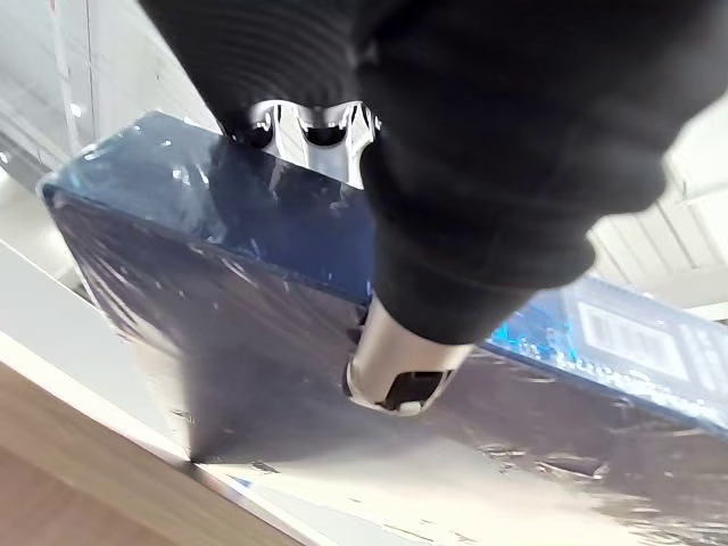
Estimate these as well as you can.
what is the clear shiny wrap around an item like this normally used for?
it's used to seal and protect an item until it's opened.

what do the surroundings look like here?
it's a bright, washed-out spot with white surfaces and a brownish wood-look area at the lower left.

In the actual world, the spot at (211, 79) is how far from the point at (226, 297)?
5.6 cm.

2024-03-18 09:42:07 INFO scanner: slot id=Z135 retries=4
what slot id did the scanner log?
slot id Z135

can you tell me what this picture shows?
a close-up of a black gripper with a metallic tip up against a dark blue box in shiny plastic wrap, with bright white surfaces around it.

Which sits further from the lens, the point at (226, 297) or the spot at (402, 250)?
The point at (226, 297).

